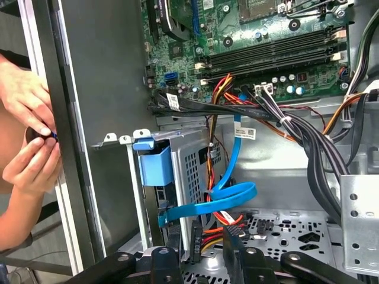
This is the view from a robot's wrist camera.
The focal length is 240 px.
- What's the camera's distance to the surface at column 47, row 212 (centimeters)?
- Somewhere near 89.1cm.
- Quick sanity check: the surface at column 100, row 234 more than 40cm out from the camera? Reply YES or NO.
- NO.
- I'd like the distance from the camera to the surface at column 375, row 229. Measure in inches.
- Estimated at 5.1in.
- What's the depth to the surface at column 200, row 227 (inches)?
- The camera is 6.1in from the surface at column 200, row 227.
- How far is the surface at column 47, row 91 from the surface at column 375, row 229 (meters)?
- It's about 0.502m.
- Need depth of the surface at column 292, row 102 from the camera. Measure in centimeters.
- The camera is 27.4cm from the surface at column 292, row 102.
